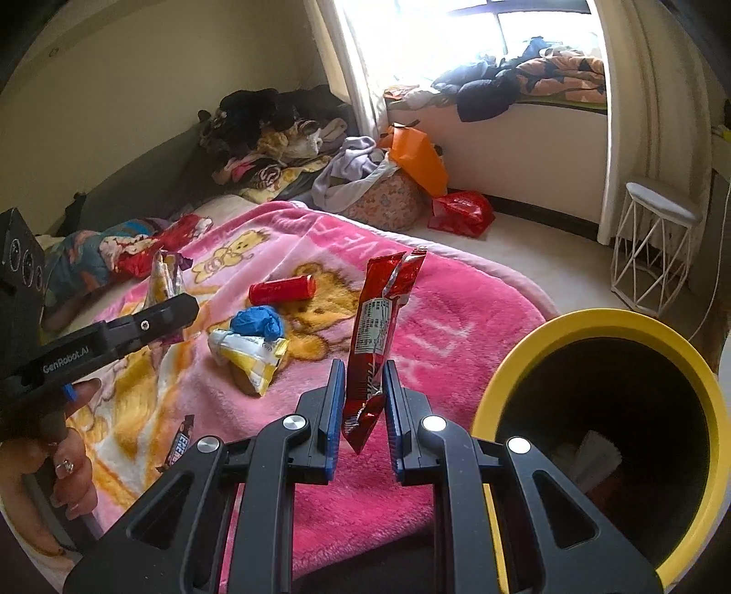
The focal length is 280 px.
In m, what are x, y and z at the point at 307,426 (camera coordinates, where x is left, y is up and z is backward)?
(0.017, -0.037, -0.076)

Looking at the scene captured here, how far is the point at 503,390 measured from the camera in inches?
6.90

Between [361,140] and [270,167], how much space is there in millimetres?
572

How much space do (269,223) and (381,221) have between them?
86.4cm

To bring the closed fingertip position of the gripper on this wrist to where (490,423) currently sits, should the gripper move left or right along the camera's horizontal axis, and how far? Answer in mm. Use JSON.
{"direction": "right", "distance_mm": 83}

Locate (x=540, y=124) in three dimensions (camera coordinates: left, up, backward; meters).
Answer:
(-0.812, 0.812, -0.905)

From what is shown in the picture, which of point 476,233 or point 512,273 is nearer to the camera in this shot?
point 512,273

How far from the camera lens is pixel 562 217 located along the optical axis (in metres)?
1.122

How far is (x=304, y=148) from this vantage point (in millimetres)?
1513

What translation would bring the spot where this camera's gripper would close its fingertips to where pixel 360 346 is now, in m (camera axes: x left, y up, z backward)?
(0.002, 0.017, 0.008)

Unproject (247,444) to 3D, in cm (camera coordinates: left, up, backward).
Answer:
(3.5, -4.3, -7.1)

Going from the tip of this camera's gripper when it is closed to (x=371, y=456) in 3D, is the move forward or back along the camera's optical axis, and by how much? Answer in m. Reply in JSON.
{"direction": "forward", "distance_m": 0.061}

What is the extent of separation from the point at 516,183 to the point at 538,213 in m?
0.199

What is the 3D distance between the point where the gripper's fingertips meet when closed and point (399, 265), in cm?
5.7

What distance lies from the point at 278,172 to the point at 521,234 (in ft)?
4.648

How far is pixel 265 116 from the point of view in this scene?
133.9 cm

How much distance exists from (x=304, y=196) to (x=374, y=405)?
162.3 cm

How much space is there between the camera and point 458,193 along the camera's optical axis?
1419 millimetres

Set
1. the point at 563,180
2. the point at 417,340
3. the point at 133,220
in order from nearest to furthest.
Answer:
1. the point at 417,340
2. the point at 563,180
3. the point at 133,220

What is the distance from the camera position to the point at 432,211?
1.421 meters

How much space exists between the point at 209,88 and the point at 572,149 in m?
2.556

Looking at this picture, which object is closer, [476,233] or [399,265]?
[399,265]

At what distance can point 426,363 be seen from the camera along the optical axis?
0.243 m

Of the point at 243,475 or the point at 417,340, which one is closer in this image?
the point at 243,475

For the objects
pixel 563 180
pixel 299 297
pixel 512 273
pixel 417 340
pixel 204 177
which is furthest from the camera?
pixel 204 177

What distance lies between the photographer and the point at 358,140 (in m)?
1.358

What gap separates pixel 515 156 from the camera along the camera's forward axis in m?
1.126
